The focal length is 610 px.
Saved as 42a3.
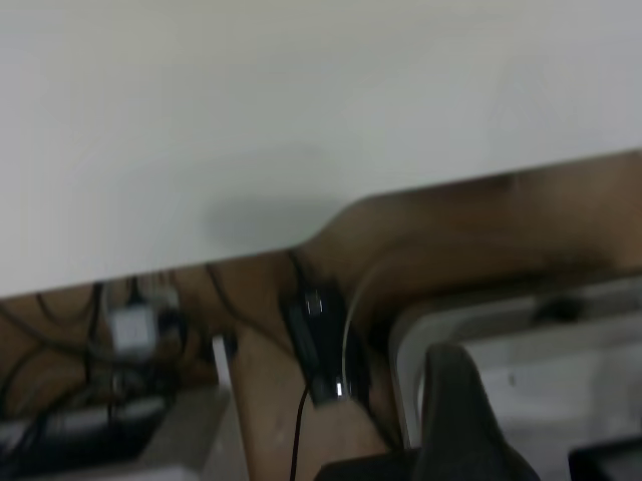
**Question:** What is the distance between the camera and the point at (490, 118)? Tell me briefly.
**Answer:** Close to 41.8 centimetres.

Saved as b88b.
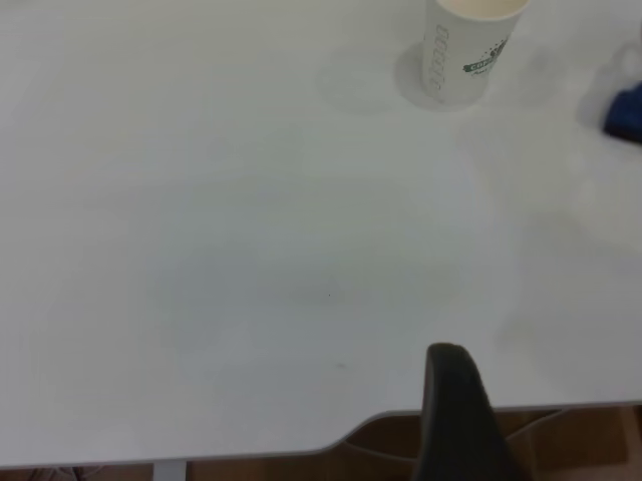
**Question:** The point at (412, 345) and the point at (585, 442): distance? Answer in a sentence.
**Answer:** They're about 97.5 centimetres apart.

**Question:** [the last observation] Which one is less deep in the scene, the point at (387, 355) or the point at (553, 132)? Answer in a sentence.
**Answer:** That would be the point at (387, 355).

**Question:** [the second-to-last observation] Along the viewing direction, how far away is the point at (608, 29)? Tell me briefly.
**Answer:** 41.3 centimetres from the camera.

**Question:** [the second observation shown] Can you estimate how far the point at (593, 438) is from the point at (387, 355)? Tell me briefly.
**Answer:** roughly 99.6 centimetres

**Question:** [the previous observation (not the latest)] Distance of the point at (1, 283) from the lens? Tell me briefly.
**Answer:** Maybe 42.2 centimetres.

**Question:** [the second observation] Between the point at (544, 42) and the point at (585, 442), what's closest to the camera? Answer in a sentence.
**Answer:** I'd say the point at (544, 42).

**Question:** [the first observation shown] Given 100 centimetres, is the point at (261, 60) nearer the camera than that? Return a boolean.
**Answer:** true

